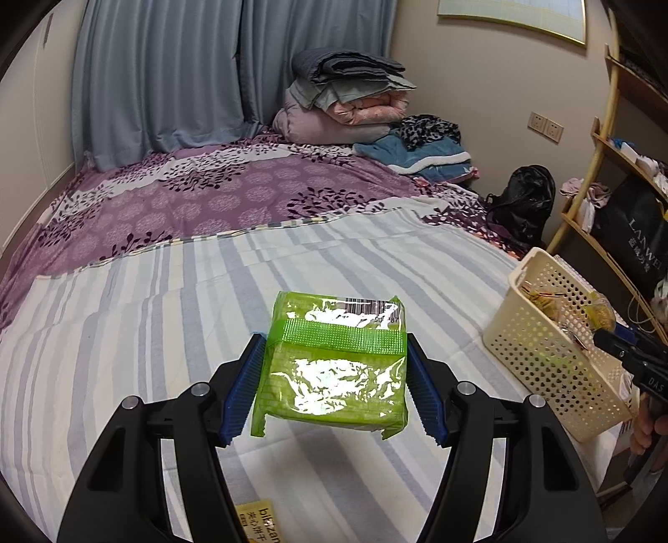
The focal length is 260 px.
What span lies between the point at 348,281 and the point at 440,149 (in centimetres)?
104.8

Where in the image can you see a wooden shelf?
[632,165]

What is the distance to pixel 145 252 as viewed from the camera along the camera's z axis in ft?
1.56

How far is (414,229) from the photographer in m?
0.68

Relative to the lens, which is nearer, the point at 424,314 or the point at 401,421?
the point at 401,421

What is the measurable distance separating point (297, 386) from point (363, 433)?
0.17 metres

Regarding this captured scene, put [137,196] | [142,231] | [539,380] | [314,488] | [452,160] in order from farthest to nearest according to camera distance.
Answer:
1. [452,160]
2. [137,196]
3. [142,231]
4. [539,380]
5. [314,488]

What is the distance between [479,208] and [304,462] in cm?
108.7

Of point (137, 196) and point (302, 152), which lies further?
point (302, 152)

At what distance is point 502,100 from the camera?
0.81 m

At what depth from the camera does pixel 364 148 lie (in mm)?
1142

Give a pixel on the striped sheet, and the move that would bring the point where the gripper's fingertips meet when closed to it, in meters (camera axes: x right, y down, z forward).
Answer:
(146, 334), offset (-0.249, 0.047, 0.143)

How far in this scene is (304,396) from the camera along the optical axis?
88mm

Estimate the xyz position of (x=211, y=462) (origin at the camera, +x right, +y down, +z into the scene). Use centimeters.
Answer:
(-2.8, 4.4, 4.4)

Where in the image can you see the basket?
(555, 359)

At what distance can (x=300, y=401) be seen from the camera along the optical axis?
87 millimetres

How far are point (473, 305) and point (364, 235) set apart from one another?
325mm

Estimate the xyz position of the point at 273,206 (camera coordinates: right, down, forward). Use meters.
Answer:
(-0.162, -0.188, 0.693)

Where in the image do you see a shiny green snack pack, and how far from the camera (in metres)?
[336, 368], 0.094 metres

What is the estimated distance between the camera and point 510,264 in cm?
47.2

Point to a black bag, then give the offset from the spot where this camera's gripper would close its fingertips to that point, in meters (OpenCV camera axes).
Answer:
[525, 200], offset (0.729, -0.310, 0.600)

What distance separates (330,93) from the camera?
98.2 cm
